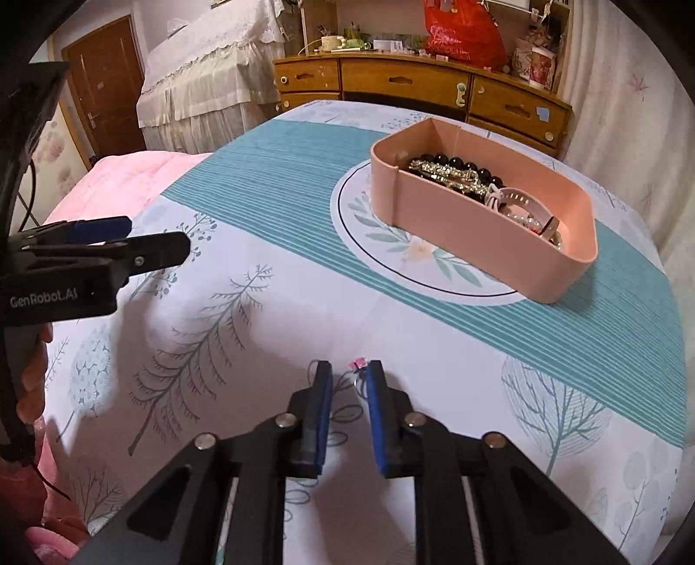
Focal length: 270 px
[INFO] closer: the point at (x=362, y=522) or the point at (x=193, y=345): The point at (x=362, y=522)
[INFO] d(the point at (x=348, y=373), the point at (x=392, y=445)): 6.4 centimetres
[INFO] camera range to the point at (x=388, y=117): 33.5 centimetres
[INFO] depth of the point at (x=425, y=184): 14.6 centimetres
[INFO] farther one between the point at (x=392, y=445) and the point at (x=348, y=373): The point at (x=348, y=373)
[INFO] depth to the point at (x=428, y=315): 14.7 centimetres
[INFO] the point at (x=428, y=315) to the point at (x=425, y=184) dist: 7.8 centimetres
